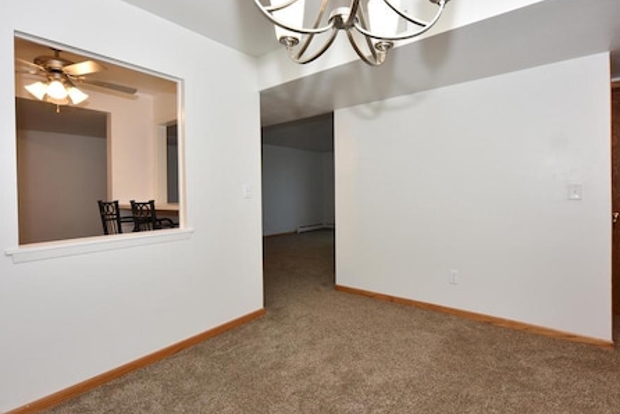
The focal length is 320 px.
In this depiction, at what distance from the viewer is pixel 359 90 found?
2912mm

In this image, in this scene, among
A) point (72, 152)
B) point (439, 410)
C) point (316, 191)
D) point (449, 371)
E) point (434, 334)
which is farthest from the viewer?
point (316, 191)

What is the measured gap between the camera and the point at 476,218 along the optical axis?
2672mm

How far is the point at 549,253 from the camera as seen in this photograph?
2306mm

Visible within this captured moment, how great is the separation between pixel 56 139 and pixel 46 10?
4.95m

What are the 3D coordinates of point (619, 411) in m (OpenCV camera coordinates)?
(1.58, 1.04, 1.52)

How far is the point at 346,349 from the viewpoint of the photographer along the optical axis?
234 centimetres

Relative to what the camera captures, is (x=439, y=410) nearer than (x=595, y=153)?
Yes

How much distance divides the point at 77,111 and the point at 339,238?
3713 millimetres

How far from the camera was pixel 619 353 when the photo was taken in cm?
202

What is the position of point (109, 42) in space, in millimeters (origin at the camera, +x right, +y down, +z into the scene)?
(-1251, -1051, 2093)

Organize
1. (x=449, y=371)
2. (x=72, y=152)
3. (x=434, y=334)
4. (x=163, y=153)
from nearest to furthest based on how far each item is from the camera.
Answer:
(x=449, y=371) < (x=434, y=334) < (x=163, y=153) < (x=72, y=152)

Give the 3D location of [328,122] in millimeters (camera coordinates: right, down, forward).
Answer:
(382, -1550, 5704)

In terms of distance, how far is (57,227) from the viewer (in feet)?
19.7

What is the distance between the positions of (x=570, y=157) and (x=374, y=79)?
1.63 meters

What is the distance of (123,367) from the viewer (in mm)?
2233

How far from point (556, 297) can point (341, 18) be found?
8.31 feet

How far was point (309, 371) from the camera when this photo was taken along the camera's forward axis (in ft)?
6.89

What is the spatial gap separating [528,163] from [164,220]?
3.69 m

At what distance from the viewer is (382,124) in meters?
3.22

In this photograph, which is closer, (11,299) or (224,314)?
(11,299)

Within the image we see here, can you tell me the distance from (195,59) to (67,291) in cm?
178

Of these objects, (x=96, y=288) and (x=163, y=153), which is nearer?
(x=96, y=288)
